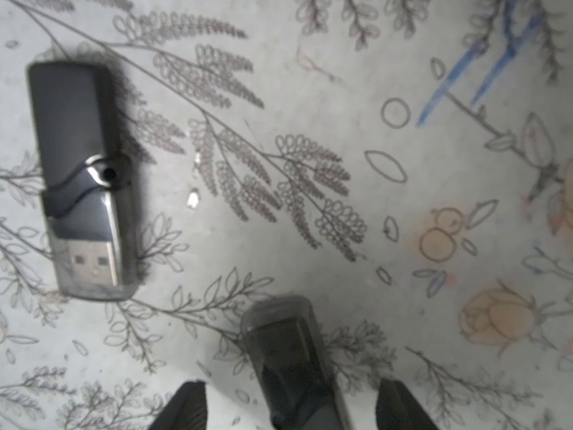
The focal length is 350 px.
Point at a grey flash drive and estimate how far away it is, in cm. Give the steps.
Pixel: (72, 90)
Edges: (72, 61), (99, 300)
Size in the image = sqrt((99 - 72)**2 + (300 - 61)**2) = 241 px
Physical size ~ 5.3 cm
Distance from the camera = focal length * physical size / size in the image = 350 * 5.3 / 241 = 7.7 cm
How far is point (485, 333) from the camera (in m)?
0.09
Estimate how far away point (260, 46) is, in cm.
7.6
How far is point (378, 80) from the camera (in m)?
0.08
